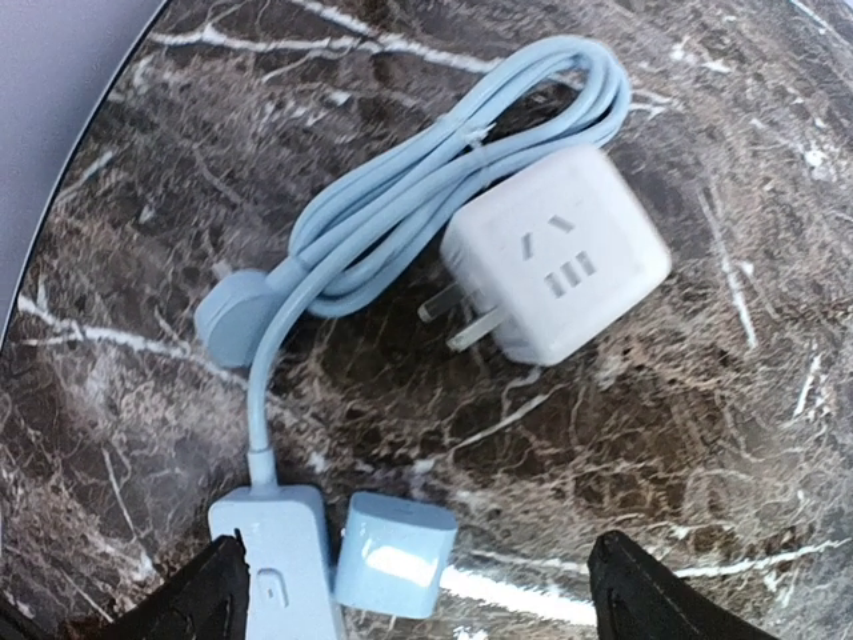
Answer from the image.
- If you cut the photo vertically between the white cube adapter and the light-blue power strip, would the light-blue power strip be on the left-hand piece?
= yes
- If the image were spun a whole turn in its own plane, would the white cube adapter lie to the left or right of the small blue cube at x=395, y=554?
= right
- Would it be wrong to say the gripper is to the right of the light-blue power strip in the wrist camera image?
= no
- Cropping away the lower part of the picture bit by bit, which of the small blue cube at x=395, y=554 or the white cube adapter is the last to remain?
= the white cube adapter
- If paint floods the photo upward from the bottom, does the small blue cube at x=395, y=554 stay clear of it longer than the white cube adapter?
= no
